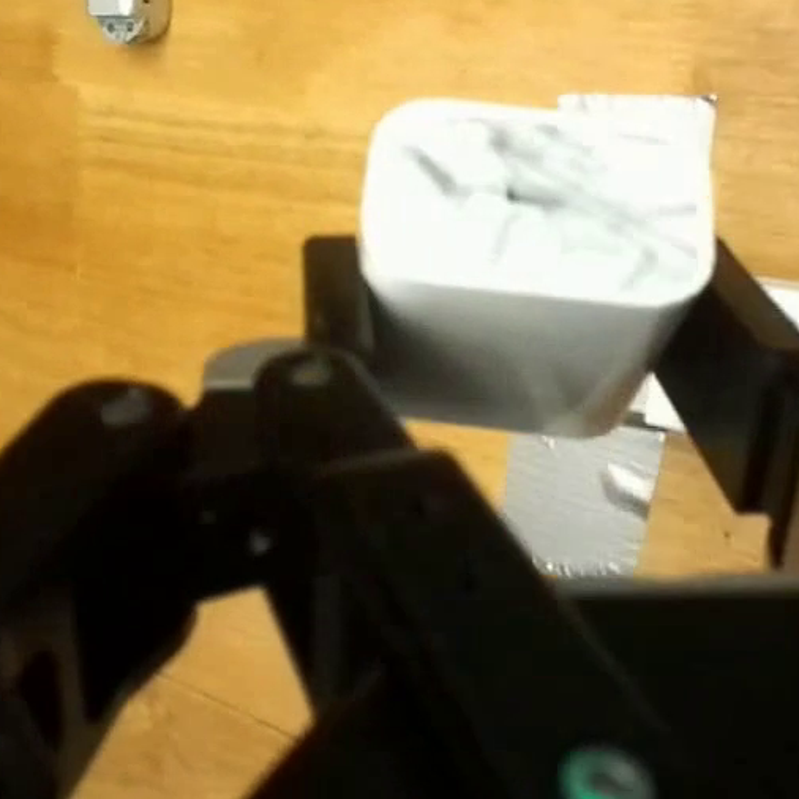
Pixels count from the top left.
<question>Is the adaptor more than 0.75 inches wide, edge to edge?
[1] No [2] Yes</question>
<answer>[2] Yes</answer>
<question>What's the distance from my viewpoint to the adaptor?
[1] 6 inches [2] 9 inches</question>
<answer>[1] 6 inches</answer>
